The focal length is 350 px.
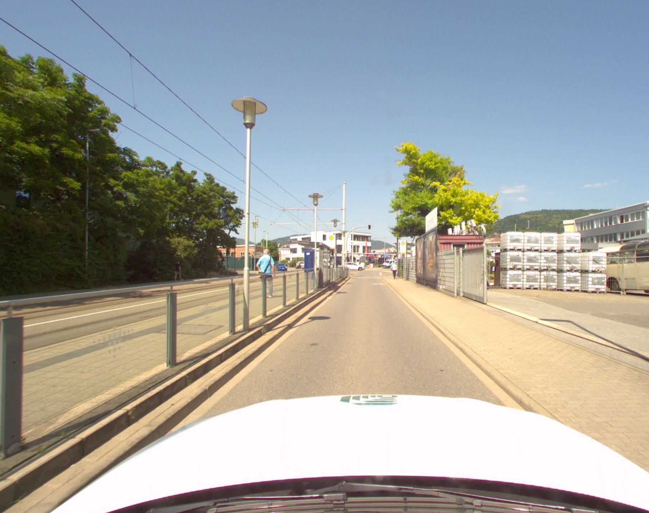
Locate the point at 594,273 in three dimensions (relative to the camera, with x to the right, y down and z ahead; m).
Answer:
(15.05, 0.96, 17.95)

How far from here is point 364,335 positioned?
7436mm

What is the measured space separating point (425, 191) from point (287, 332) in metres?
29.6

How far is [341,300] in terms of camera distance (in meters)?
15.3

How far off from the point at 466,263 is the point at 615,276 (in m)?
11.9

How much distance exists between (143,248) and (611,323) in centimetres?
3346

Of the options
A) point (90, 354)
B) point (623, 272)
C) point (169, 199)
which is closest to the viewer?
point (90, 354)

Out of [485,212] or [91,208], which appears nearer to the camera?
[91,208]

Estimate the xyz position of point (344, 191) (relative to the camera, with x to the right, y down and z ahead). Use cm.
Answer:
(240, -696, 3856)

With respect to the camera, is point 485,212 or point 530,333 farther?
point 485,212

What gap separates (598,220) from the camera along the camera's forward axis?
68.7 metres

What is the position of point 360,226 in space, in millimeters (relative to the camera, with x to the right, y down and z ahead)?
(4840, -3829, 44532)

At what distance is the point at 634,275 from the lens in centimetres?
1677

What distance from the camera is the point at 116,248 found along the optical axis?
25.2 metres

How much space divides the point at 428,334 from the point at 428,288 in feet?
39.8

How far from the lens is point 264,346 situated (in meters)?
6.51

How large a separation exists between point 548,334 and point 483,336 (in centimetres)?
128

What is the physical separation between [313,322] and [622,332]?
7152mm

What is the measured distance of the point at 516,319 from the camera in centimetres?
813

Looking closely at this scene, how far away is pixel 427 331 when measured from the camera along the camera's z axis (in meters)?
7.66

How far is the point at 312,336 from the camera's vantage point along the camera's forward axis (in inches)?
301

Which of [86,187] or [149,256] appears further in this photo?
[149,256]

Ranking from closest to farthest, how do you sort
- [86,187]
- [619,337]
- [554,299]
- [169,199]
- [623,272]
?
[619,337]
[554,299]
[623,272]
[86,187]
[169,199]
